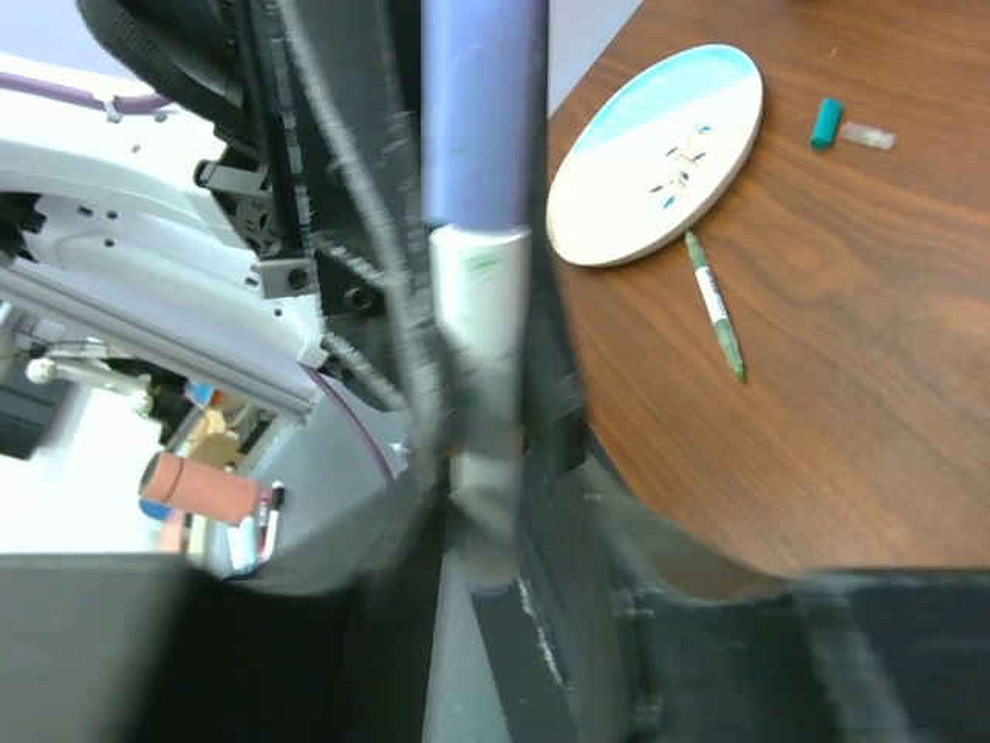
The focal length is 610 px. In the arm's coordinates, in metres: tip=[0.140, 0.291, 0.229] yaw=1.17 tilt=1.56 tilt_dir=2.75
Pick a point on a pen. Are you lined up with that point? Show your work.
Pen: at (706, 282)
Where the gripper would land if lowered vertically: (851, 635)
Offset right in the picture ≈ -0.010 m
Offset up in the picture ≈ 0.223 m
Picture right, in the arm's axes = (cos(yaw), sin(yaw)) = (cos(1.17), sin(1.17)) = (0.390, 0.921)
Picture up, in the arm's axes = (-sin(yaw), cos(yaw)) = (-0.921, 0.390)
Move = offset right · picture right + offset up · picture up = -0.010 · (0.390, 0.921) + 0.223 · (-0.921, 0.390) = (-0.209, 0.078) m
Target = tip + move = (0.140, 0.291) + (-0.209, 0.078) = (-0.069, 0.369) m
Distance to move = √((-0.209)² + 0.078²) = 0.223 m
Lined up (within 0.02 m)? 0.223 ≥ 0.02, so no
